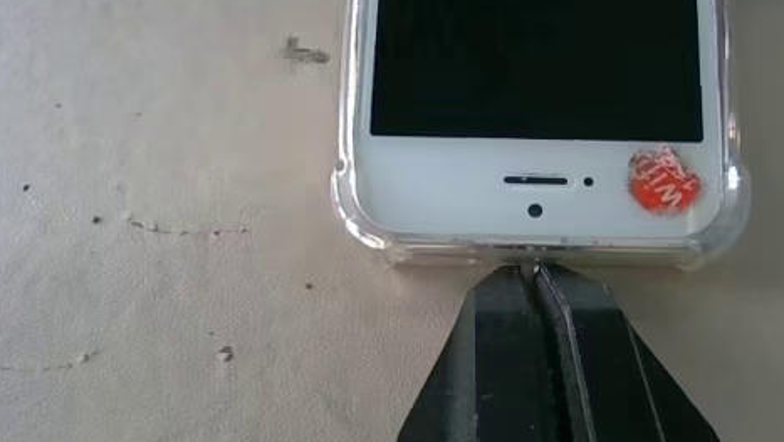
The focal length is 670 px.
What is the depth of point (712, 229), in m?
0.096
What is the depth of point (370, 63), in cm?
10.5
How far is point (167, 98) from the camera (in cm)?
11.0
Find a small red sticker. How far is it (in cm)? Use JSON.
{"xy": [662, 178], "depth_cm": 10.0}
